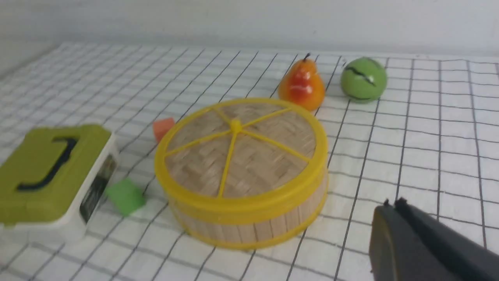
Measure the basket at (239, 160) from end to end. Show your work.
Real span ≈ 20.3 cm
Opposite edges: (157, 177), (326, 170)
Span in pixels = √((326 − 157)² + (177 − 170)²) = 169 px
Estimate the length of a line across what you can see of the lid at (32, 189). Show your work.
Real span ≈ 15.6 cm
Opposite edges: (12, 224), (69, 127)
Span in pixels = √((69 − 12)² + (224 − 127)²) = 113 px
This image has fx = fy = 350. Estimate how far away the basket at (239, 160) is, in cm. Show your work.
Depth = focal length × real span / span in pixels = 350 × 20.3 / 169 = 42.0 cm
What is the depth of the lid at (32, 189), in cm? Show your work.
Depth = focal length × real span / span in pixels = 350 × 15.6 / 113 = 48.3 cm
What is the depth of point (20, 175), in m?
0.445
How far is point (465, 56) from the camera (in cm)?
71.3
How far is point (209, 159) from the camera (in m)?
0.434
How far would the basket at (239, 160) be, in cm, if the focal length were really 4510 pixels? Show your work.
Depth = focal length × real span / span in pixels = 4510 × 20.3 / 169 = 541.7 cm
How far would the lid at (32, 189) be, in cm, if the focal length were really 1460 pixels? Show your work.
Depth = focal length × real span / span in pixels = 1460 × 15.6 / 113 = 201.6 cm
